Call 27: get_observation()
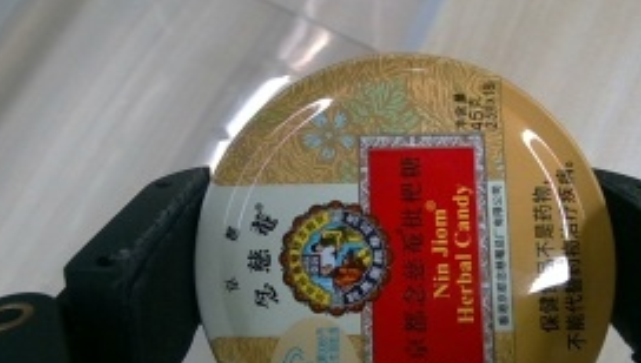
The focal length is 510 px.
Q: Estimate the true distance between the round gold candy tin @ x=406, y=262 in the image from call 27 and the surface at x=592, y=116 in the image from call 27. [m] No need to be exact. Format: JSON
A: {"result_m": 0.20}
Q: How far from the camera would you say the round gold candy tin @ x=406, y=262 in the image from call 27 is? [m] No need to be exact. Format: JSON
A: {"result_m": 0.08}
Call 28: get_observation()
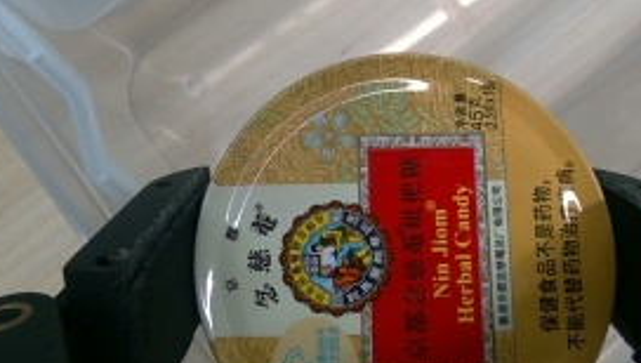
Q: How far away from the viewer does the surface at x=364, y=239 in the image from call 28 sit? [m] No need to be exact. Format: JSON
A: {"result_m": 0.08}
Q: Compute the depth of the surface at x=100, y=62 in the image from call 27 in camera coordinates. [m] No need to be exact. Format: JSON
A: {"result_m": 0.26}
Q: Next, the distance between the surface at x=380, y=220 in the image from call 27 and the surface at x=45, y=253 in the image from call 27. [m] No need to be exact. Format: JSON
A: {"result_m": 0.21}
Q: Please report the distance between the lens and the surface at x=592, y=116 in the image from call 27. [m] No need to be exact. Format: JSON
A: {"result_m": 0.24}
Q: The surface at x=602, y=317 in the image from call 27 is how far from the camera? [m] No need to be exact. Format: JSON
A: {"result_m": 0.08}
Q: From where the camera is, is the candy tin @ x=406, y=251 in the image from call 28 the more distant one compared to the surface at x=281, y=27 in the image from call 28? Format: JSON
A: {"result": false}
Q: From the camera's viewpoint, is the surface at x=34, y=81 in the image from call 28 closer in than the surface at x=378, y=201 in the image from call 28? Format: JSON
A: {"result": false}
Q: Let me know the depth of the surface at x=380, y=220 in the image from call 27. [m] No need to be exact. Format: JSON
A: {"result_m": 0.08}
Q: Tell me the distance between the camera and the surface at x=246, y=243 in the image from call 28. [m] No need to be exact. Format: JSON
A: {"result_m": 0.08}
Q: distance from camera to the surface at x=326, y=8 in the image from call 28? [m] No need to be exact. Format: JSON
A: {"result_m": 0.23}
